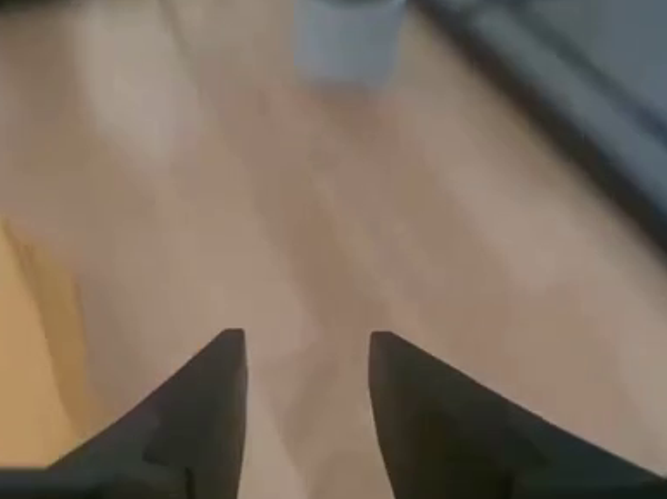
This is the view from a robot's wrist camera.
Q: How far do the arm's fingertips sit from the potted plant at pixel [349, 12] in centimeters? Round it. Digits only.
A: 41
